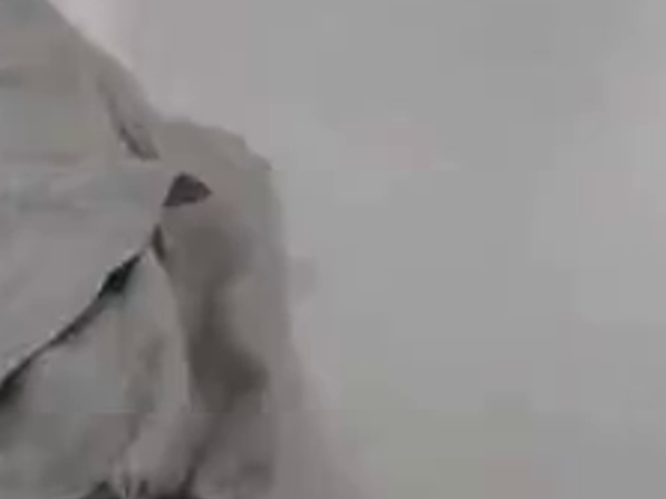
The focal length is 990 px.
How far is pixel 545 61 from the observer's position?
45.0 centimetres

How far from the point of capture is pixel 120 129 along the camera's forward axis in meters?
0.383

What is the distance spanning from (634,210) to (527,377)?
96 mm

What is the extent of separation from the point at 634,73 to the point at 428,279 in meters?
0.169

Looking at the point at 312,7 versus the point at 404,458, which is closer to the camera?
the point at 404,458

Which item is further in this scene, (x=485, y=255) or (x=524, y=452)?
(x=485, y=255)

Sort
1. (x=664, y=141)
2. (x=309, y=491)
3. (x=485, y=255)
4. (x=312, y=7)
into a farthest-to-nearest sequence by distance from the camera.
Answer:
1. (x=312, y=7)
2. (x=664, y=141)
3. (x=485, y=255)
4. (x=309, y=491)

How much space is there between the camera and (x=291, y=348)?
11.41 inches

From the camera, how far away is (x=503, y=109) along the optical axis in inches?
16.28

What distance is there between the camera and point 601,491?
0.840 ft

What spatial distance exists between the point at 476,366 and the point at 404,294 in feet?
0.118

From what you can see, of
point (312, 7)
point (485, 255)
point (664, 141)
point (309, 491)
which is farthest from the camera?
point (312, 7)

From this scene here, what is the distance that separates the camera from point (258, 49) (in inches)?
17.76

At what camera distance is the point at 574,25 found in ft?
1.570

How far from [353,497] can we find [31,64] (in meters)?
0.257

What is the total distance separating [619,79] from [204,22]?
0.597ft

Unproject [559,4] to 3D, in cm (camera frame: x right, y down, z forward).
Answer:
(10.0, -11.2, 49.7)

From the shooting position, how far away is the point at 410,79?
1.414ft

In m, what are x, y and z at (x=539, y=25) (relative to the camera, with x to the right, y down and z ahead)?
(0.088, -0.099, 0.479)

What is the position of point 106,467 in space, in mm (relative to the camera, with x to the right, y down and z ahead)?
(-54, 52, 227)

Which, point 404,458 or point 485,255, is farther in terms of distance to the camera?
point 485,255

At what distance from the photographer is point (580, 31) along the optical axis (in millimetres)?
472

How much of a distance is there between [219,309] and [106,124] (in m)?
0.116
